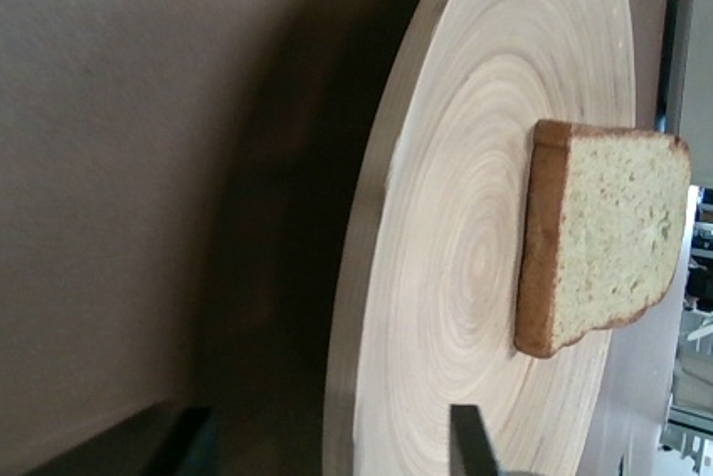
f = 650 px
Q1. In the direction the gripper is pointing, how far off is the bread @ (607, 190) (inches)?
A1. That'd be 5.8 inches.

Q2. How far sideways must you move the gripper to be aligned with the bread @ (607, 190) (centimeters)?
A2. Something like 11.9 centimeters to the right.

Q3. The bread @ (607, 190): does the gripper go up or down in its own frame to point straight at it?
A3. Move up.

